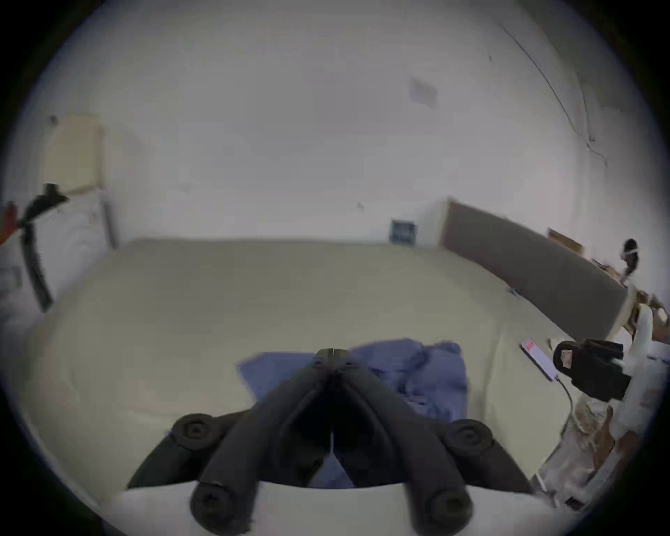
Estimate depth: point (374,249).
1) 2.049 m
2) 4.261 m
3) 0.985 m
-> 3) 0.985 m
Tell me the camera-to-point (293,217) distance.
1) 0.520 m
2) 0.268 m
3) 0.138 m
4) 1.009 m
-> 4) 1.009 m
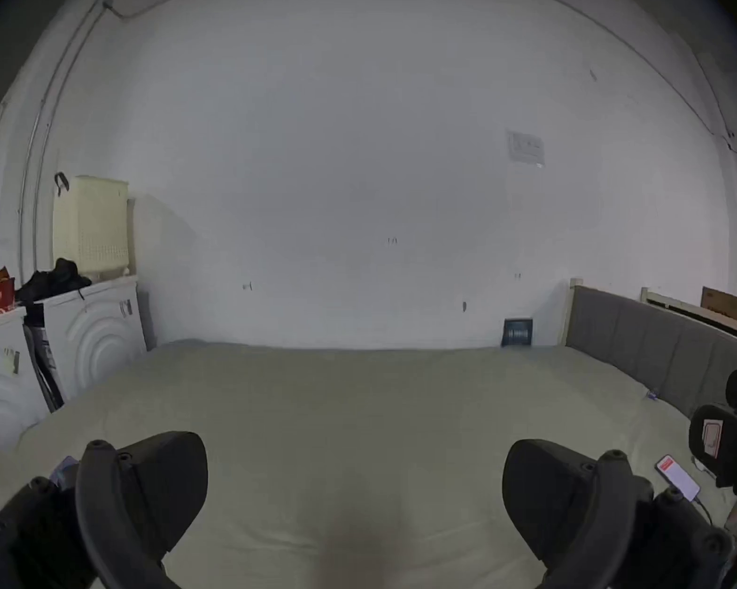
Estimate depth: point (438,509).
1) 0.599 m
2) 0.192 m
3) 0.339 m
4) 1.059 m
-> 3) 0.339 m
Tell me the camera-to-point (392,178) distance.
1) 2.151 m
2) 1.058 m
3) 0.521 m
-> 2) 1.058 m
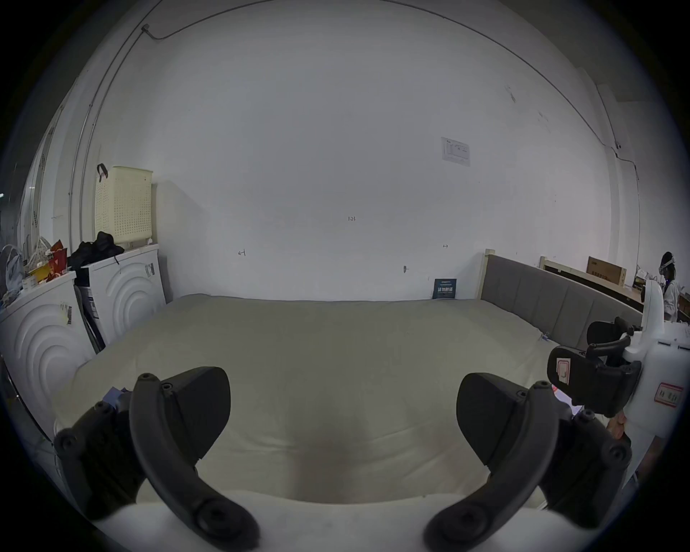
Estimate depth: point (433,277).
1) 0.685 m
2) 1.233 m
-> 2) 1.233 m
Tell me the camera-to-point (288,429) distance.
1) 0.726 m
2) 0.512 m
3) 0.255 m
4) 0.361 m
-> 4) 0.361 m
